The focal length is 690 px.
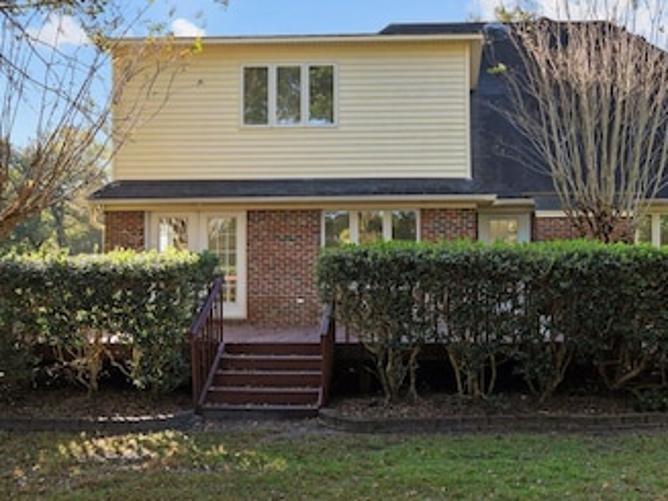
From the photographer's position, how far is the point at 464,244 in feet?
27.7

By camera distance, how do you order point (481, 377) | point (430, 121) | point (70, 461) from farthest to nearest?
point (430, 121)
point (481, 377)
point (70, 461)

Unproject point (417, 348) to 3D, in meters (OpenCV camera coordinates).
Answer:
(1.05, 1.21, 8.46)

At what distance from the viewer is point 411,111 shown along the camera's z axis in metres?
13.1

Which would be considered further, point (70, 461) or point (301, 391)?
point (301, 391)

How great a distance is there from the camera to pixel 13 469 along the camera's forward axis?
6764mm

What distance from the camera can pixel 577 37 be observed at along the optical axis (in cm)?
1033

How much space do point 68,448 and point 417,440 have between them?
11.8ft

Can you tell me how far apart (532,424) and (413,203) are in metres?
5.63

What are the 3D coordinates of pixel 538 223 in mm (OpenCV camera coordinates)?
(4269, -555, 14019)

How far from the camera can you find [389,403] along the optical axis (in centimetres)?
858

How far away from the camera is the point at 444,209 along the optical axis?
1255cm

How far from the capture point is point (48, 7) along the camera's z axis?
906cm

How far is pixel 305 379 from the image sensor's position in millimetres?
9314

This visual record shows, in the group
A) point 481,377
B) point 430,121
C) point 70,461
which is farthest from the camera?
point 430,121

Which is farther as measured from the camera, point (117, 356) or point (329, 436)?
point (117, 356)

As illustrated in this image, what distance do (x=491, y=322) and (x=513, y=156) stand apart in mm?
7583

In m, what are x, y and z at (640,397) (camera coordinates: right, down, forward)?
(3.72, 1.78, 8.00)

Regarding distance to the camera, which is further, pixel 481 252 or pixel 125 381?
pixel 125 381

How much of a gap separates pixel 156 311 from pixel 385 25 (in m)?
10.3

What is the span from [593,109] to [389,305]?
470cm

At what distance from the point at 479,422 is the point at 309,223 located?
6.04m

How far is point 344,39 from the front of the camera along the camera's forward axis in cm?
1296
